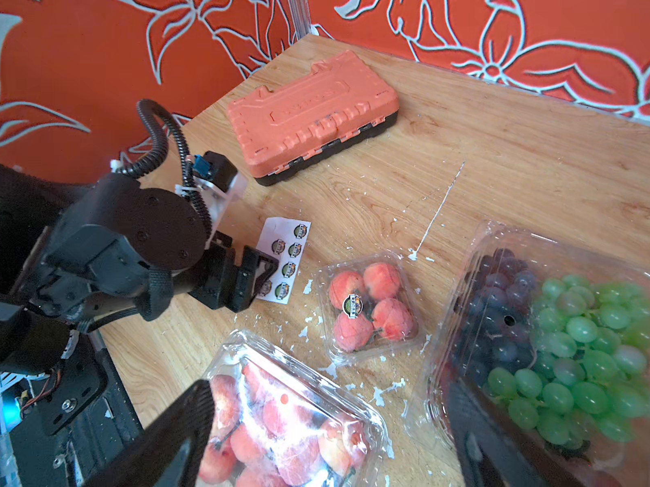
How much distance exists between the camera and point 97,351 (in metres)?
0.374

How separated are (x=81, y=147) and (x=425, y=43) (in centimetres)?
72.7

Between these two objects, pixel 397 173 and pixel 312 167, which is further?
pixel 312 167

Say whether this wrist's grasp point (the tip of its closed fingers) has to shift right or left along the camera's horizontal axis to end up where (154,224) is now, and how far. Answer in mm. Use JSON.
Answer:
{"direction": "left", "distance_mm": 118}

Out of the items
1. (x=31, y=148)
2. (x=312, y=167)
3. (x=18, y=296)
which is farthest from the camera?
(x=31, y=148)

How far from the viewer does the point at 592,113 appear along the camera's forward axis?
41.0 centimetres

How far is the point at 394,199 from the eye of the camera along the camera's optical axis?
1.317 feet

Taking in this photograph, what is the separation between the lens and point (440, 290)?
0.323 meters

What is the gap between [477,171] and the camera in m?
0.397

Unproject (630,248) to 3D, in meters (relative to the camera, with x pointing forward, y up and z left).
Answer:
(0.304, -0.005, -0.352)

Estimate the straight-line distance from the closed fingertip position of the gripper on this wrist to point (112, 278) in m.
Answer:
0.171

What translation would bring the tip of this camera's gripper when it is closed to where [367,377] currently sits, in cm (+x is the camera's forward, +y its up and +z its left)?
(19.7, -8.4, -4.2)

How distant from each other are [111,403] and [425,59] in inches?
30.17

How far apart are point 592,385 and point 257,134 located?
47.6 cm

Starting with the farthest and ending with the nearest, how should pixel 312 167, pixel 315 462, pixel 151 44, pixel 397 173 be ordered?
pixel 151 44
pixel 312 167
pixel 397 173
pixel 315 462

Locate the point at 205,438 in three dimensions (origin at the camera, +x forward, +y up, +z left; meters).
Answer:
(0.092, -0.060, 0.039)

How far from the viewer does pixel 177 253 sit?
19.2 centimetres

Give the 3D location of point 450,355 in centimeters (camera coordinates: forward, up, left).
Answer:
(23.7, -9.1, -11.0)

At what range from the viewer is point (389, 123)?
471 millimetres

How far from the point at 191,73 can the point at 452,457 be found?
787mm

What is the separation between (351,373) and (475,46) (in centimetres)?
57.8

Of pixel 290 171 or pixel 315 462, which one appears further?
pixel 290 171

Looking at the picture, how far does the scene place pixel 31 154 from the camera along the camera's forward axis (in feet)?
1.652

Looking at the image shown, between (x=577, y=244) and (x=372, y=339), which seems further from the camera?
(x=577, y=244)

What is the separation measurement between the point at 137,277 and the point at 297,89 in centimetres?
42.3

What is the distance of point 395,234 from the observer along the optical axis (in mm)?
372

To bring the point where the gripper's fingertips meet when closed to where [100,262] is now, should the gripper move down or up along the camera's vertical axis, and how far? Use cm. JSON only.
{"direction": "up", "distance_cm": 3.7}
